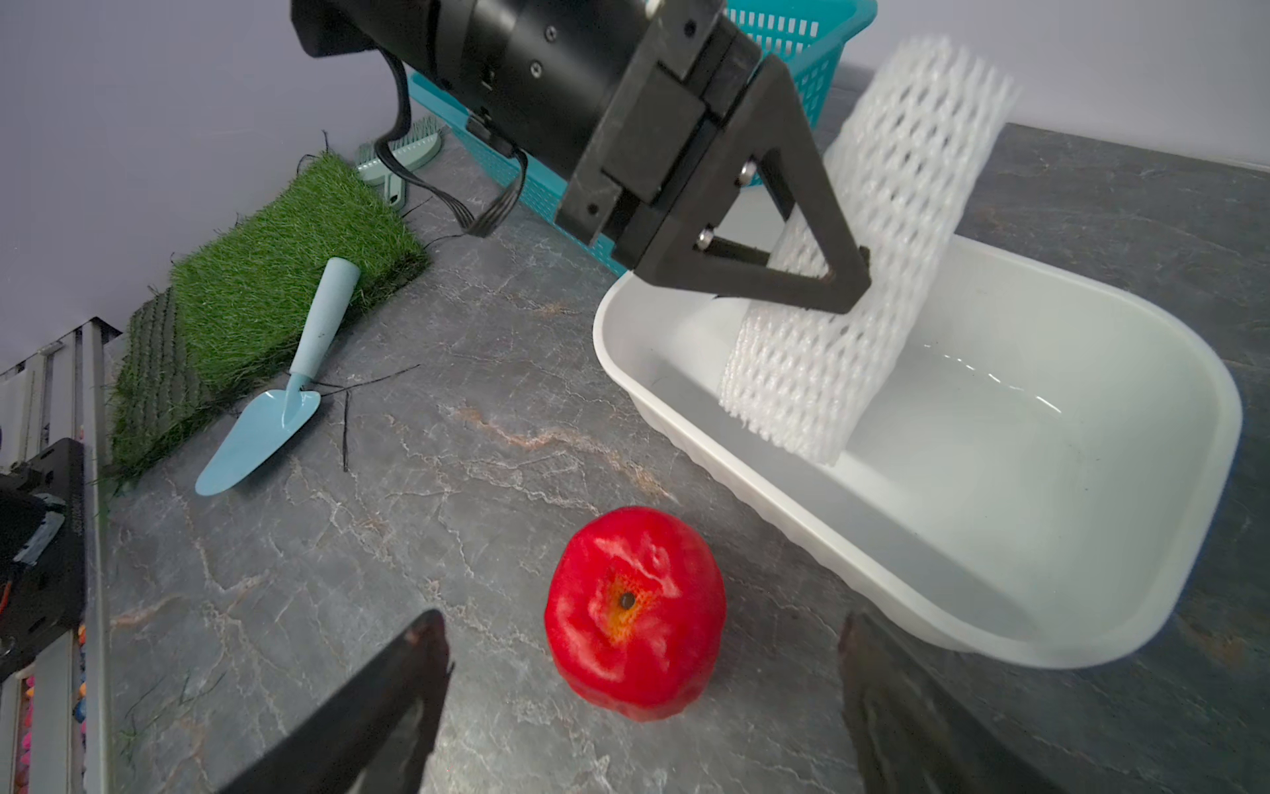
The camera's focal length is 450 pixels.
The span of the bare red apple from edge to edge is 6.4 cm.
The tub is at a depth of 21.4 cm.
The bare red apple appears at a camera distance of 15.4 cm.
